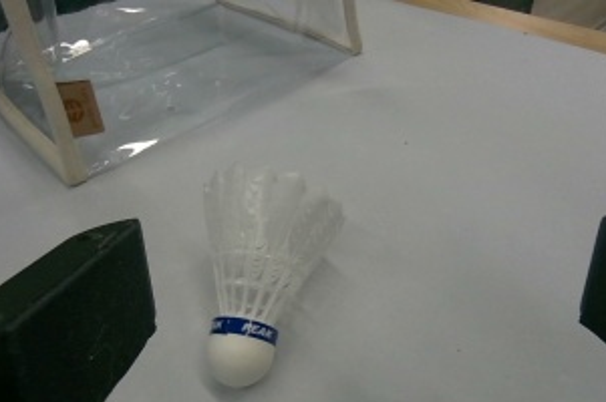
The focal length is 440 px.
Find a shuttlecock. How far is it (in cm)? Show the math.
Location: (274, 220)
Edge pixels: (274, 173), (274, 350)
Size in pixels = 350 − 173 = 177 px
Actual size ≈ 6.9 cm
Distance = focal length × actual size / size in pixels = 440 × 6.9 / 177 = 17.2 cm
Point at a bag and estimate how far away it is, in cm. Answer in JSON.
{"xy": [103, 75], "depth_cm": 36.6}
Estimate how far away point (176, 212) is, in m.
0.244
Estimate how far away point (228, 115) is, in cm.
31.1
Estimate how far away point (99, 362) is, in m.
0.070
